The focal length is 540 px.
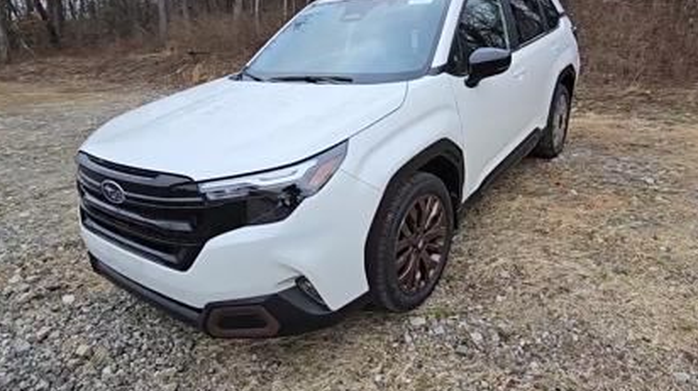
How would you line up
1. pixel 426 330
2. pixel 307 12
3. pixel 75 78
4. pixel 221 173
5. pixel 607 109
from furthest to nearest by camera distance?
pixel 75 78 > pixel 607 109 > pixel 307 12 > pixel 426 330 > pixel 221 173

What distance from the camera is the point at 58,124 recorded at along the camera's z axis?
8.63m

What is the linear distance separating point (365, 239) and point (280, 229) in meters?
0.42

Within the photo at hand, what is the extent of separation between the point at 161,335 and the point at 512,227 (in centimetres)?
233

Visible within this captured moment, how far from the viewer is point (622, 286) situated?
9.62 ft

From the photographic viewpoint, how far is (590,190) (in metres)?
4.32

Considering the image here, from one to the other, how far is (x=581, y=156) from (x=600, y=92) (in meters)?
3.75

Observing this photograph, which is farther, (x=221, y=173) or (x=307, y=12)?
(x=307, y=12)

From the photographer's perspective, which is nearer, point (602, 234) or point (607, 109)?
point (602, 234)

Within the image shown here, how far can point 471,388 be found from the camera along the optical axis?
7.61 feet

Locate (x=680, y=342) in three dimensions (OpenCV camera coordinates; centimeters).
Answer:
(156, 69, 247)

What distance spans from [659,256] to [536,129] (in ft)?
4.83

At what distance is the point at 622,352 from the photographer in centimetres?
244

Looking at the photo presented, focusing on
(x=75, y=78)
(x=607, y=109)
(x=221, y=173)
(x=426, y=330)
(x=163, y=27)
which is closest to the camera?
(x=221, y=173)

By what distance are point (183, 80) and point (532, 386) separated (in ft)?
41.0

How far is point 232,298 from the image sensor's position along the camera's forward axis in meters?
2.19

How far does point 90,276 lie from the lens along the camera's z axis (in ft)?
11.6

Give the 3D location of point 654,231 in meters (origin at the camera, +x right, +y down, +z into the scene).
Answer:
(2.07, 0.24, 3.55)

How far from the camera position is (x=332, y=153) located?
2.22 metres

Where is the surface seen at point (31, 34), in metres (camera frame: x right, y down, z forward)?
(-12.56, -6.41, 22.54)

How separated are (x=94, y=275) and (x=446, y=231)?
7.32 feet

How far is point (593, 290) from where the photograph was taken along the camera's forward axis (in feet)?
9.59

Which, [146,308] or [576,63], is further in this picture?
[576,63]
